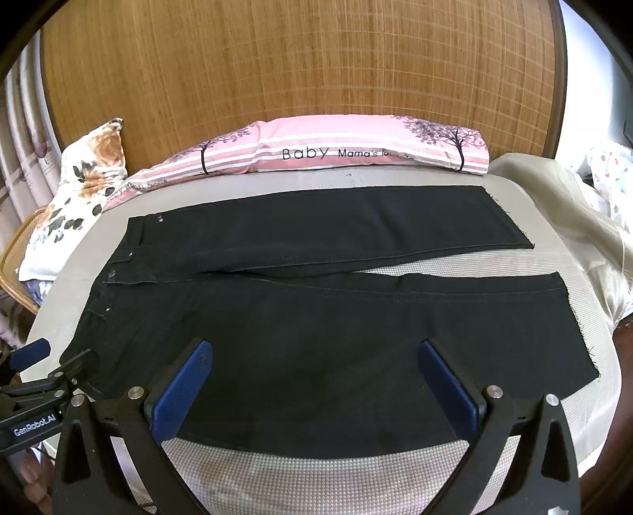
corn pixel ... Not in this picture.
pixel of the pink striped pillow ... x=336, y=147
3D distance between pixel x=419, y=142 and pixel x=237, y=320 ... 48 cm.
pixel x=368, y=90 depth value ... 49 cm.
